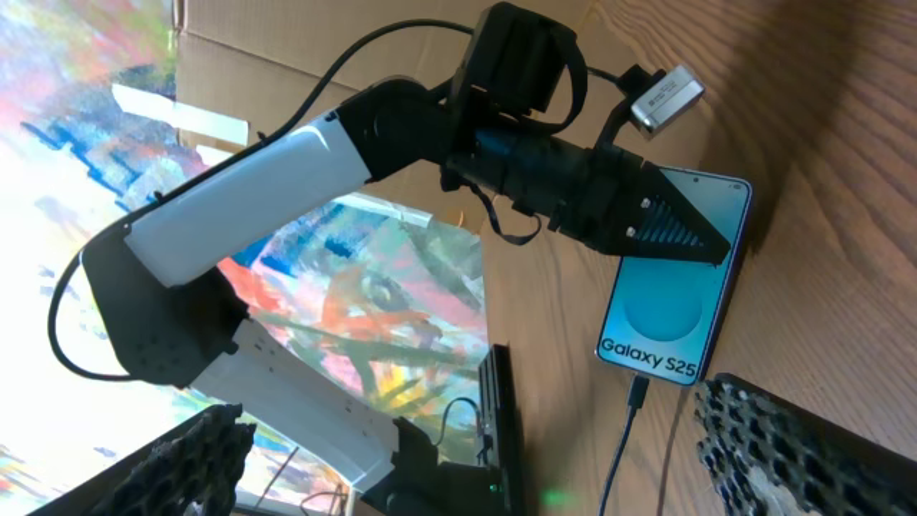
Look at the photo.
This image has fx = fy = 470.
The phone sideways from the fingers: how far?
Right by 0.146 meters
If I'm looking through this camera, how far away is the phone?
Approximately 0.316 meters
